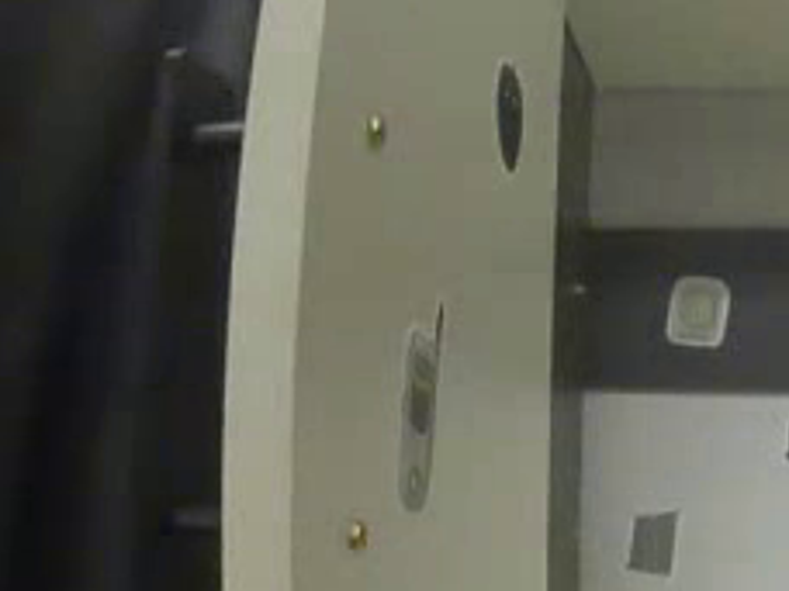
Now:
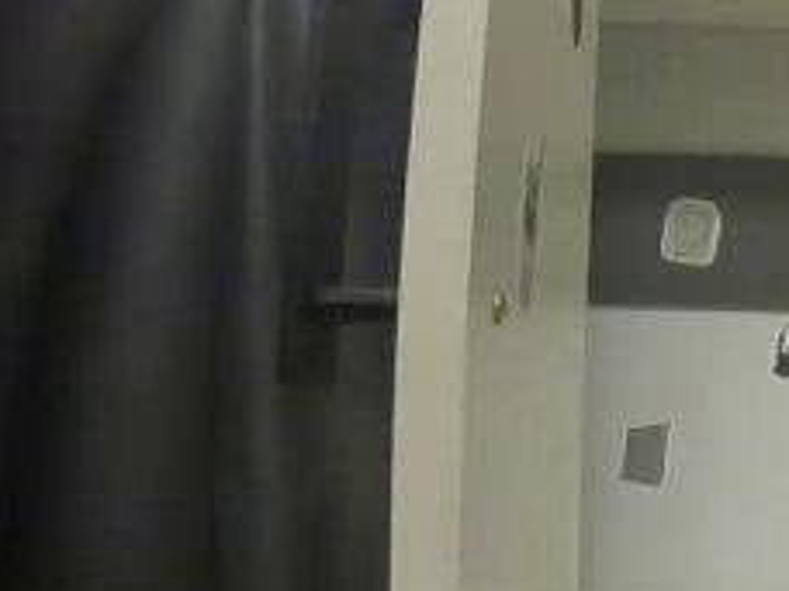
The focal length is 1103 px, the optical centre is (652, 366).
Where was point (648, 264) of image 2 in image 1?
[653, 347]
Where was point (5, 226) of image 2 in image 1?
[2, 312]
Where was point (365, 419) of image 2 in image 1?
hidden
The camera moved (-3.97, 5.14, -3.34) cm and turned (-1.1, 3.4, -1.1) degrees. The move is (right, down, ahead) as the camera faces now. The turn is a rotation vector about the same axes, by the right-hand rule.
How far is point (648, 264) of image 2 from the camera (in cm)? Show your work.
In image 1: (653, 347)
Lens distortion: too large to triangulate
Depth ≈ 78.1 cm
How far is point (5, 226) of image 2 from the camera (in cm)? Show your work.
In image 1: (2, 312)
Lens distortion: too large to triangulate
Depth ≈ 73.5 cm
